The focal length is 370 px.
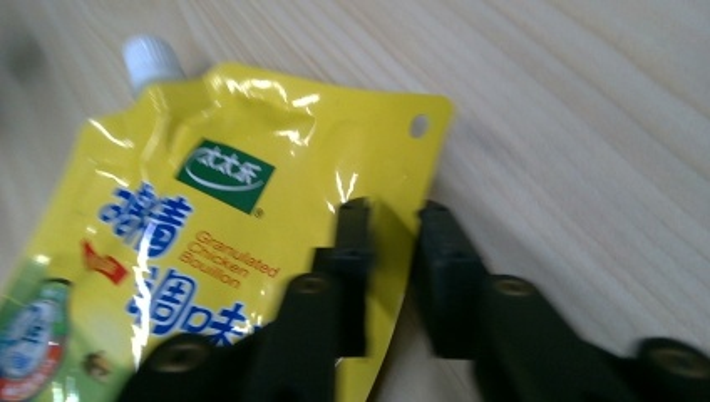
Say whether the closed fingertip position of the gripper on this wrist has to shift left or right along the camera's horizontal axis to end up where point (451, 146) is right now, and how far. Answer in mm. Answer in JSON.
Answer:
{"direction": "right", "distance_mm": 25}

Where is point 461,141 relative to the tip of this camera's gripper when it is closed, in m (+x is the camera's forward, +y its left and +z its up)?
(0.015, -0.029, 0.027)

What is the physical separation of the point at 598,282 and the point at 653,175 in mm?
37

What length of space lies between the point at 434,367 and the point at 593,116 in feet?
0.31

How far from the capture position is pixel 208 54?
17.4 cm

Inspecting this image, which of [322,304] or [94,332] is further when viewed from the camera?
[94,332]

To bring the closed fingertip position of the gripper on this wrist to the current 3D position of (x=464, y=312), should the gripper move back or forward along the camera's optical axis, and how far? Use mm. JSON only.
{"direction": "back", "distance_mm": 41}

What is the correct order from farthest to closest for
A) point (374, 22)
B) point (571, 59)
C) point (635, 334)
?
point (374, 22) → point (571, 59) → point (635, 334)

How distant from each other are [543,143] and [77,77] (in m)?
0.23

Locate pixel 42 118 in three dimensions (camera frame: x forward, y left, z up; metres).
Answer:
(0.197, 0.170, 0.045)

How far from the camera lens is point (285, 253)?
0.11 metres

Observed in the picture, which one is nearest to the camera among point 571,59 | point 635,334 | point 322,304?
point 322,304

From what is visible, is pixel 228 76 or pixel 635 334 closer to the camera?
pixel 635 334

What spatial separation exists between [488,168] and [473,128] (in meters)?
0.02

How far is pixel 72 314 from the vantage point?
0.12 metres

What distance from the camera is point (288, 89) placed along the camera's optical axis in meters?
0.13

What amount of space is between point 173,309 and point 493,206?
0.342ft

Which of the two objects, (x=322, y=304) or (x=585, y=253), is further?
(x=585, y=253)

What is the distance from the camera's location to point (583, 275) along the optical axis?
10.7 centimetres

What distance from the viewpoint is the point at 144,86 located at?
0.433ft

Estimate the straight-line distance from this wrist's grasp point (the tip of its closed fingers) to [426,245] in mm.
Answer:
35

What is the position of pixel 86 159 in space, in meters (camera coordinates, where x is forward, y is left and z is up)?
(0.144, 0.107, 0.016)

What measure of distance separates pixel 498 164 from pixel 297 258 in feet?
0.24

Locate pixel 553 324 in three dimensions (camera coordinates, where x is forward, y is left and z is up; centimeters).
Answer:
(5.8, -3.2, -2.0)

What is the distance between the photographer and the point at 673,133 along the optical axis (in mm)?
111

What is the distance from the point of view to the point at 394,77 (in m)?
0.14

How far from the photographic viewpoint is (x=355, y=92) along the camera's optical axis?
0.406ft
